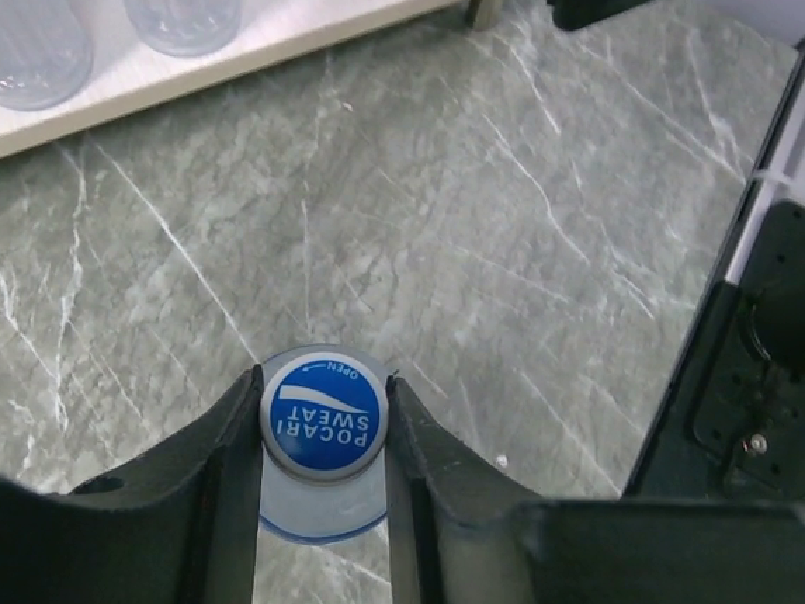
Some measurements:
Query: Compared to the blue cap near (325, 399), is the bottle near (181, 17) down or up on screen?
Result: up
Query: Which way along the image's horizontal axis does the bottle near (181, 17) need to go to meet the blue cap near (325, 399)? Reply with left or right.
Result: right
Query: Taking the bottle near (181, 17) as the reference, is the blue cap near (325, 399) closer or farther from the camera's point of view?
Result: closer
